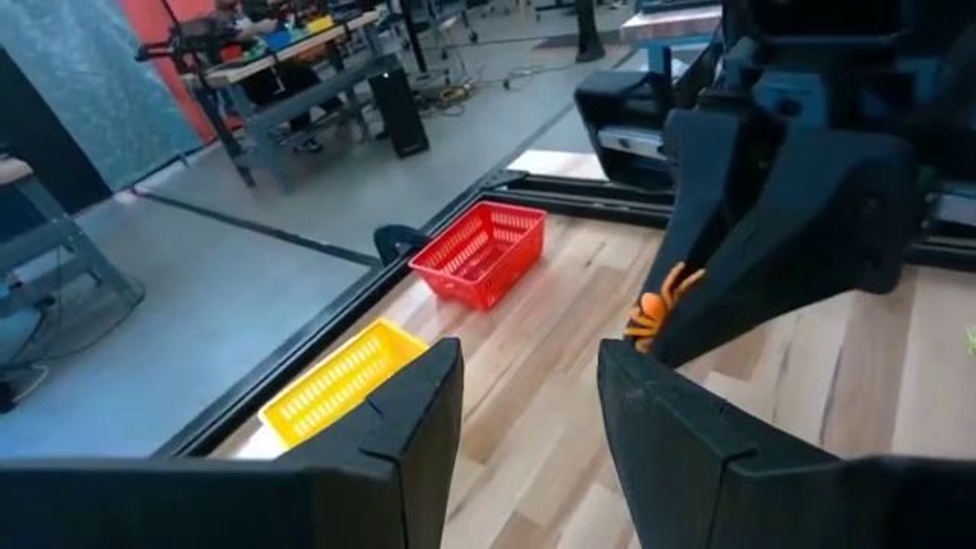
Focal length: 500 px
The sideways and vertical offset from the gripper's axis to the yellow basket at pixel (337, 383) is 168 millimetres left and 218 millimetres down.
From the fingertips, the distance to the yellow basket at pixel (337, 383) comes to 437 millimetres.
